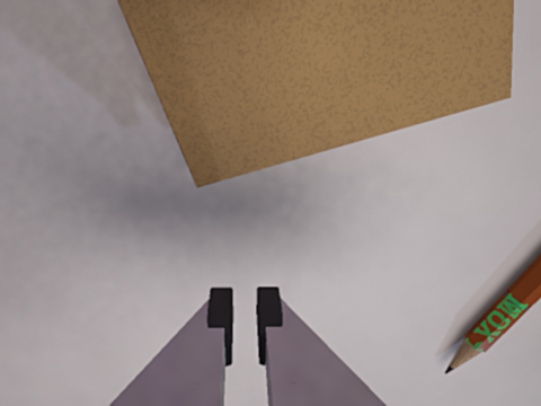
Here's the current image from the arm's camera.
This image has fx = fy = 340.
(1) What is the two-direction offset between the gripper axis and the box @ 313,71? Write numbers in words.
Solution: Nineteen millimetres to the right; sixty-five millimetres up
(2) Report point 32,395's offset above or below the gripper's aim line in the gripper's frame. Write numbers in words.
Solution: One hundred thirteen millimetres down
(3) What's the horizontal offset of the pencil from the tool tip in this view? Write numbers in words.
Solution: One hundred seventeen millimetres to the right
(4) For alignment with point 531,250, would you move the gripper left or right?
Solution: Right
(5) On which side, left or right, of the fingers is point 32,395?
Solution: Left
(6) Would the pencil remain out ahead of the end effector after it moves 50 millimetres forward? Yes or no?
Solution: No
